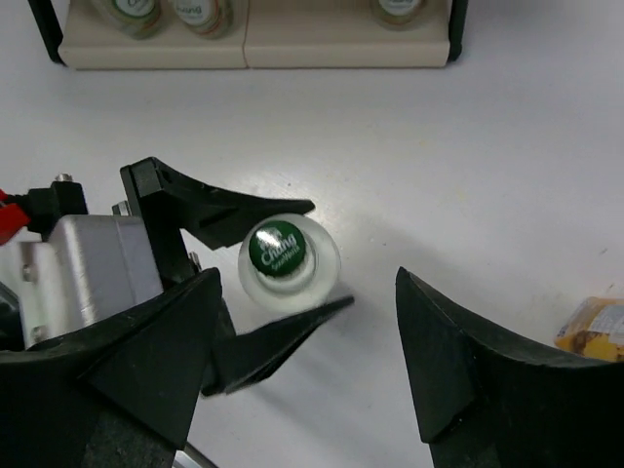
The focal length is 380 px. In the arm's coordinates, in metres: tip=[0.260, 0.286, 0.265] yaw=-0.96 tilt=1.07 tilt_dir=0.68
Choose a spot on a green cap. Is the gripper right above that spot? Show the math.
Green cap: at (278, 243)
Spot straight below the gripper: (325, 287)
Error right in the image ~ -0.018 m
Error up in the image ~ 0.018 m
Image right, in the arm's axes = (cos(yaw), sin(yaw)) = (cos(-0.96), sin(-0.96)) = (0.574, -0.819)
Image up, in the arm's axes = (-sin(yaw), cos(yaw)) = (0.819, 0.574)
Move = error right * image right + error up * image up = -0.018 * (0.574, -0.819) + 0.018 * (0.819, 0.574) = (0.004, 0.025) m
Target = tip + move = (0.260, 0.286) + (0.004, 0.025) = (0.264, 0.311) m
Distance to move = sqrt(0.004**2 + 0.025**2) = 0.025 m
Lined up (within 0.02 m)? 0.025 >= 0.02, so no
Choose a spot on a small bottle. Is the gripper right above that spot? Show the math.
Small bottle: at (209, 19)
Spot straight below the gripper: (325, 287)
Error right in the image ~ -0.141 m
Error up in the image ~ 0.293 m
Image right, in the arm's axes = (cos(yaw), sin(yaw)) = (cos(-0.96), sin(-0.96)) = (0.574, -0.819)
Image up, in the arm's axes = (-sin(yaw), cos(yaw)) = (0.819, 0.574)
Move = error right * image right + error up * image up = -0.141 * (0.574, -0.819) + 0.293 * (0.819, 0.574) = (0.159, 0.284) m
Target = tip + move = (0.260, 0.286) + (0.159, 0.284) = (0.419, 0.570) m
Distance to move = sqrt(0.159**2 + 0.284**2) = 0.325 m
Lined up (within 0.02 m)? 0.325 >= 0.02, so no
